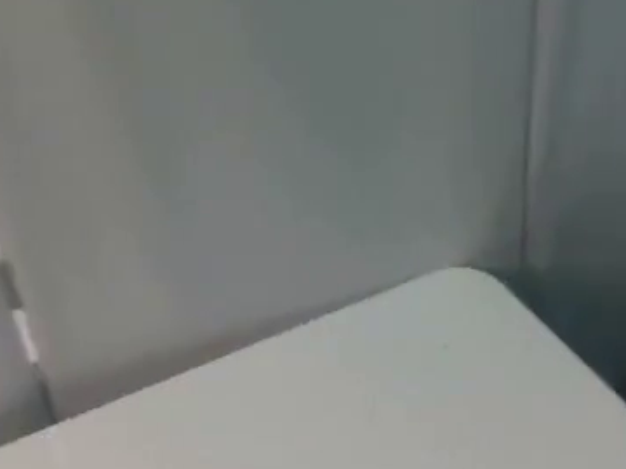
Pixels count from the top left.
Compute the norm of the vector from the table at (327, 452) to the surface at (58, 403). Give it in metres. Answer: approx. 0.202 metres
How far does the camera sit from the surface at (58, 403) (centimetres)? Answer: approx. 77.4 centimetres
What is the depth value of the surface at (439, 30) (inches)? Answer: approx. 28.0 inches
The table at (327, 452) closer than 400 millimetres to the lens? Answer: no
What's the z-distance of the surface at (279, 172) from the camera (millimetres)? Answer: approx. 729 millimetres
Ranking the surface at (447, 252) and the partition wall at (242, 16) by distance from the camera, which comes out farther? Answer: the surface at (447, 252)
